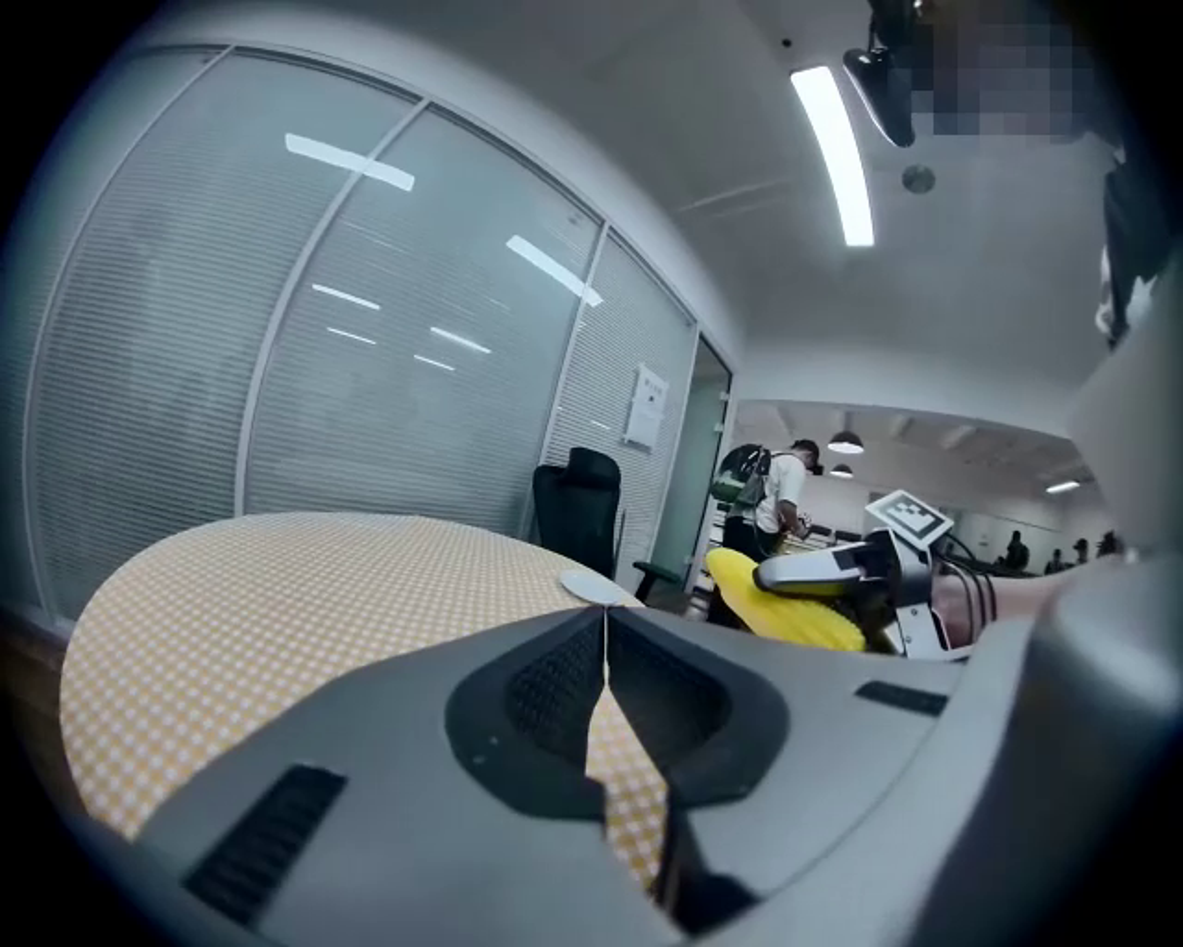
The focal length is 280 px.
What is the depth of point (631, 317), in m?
1.525
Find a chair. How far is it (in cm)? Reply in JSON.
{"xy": [583, 500], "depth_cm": 127.8}
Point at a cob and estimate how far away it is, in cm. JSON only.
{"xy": [788, 602], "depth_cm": 17.0}
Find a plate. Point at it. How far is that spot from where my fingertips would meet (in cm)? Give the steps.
Where the fingertips would meet: at (615, 599), depth ≈ 11.0 cm
Plate: at (596, 589), depth ≈ 62.4 cm
Forward = object depth - fingertip depth = 62.4 - 11.0 = 51.4 cm
Right of the fingertips ≈ -0.7 cm
Down from the fingertips ≈ 22.3 cm
Straight-line distance = √(forward² + right² + down²) = √(51.4² + (-0.7)² + 22.3²) = 56.0 cm
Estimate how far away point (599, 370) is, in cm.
142.6
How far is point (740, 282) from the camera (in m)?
2.483
